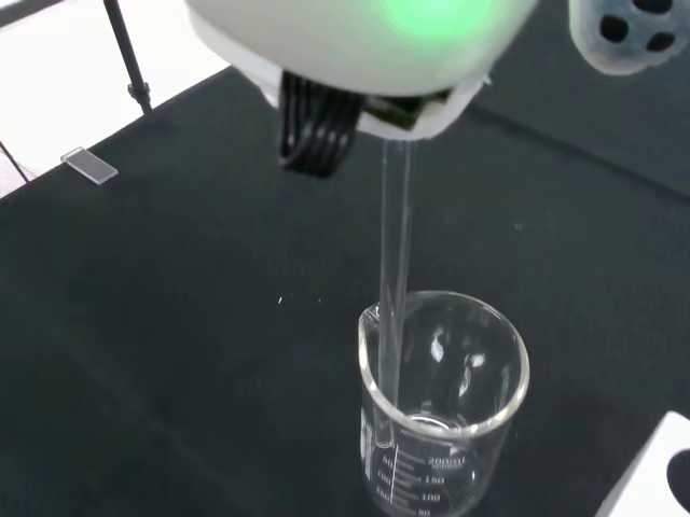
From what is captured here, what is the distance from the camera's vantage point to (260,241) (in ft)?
1.486

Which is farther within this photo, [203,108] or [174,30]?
[174,30]

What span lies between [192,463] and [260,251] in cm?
15.3

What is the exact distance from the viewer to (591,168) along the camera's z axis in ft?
1.653

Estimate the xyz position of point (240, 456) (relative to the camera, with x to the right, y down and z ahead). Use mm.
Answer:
(-56, 104, 348)

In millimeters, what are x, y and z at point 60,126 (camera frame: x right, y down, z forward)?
(-732, -340, 1696)

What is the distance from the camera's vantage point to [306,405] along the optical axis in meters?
0.368

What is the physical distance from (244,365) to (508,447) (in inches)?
6.07

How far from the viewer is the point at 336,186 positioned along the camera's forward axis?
19.33 inches

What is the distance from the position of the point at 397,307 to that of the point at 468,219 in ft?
0.632

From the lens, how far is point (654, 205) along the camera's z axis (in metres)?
0.476

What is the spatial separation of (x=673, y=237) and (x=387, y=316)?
264 millimetres

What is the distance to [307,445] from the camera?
0.352 m

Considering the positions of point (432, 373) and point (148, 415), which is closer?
point (432, 373)

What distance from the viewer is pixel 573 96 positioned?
0.569 m

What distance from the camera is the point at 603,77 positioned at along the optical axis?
58.8 cm

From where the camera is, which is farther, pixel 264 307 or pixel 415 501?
pixel 264 307
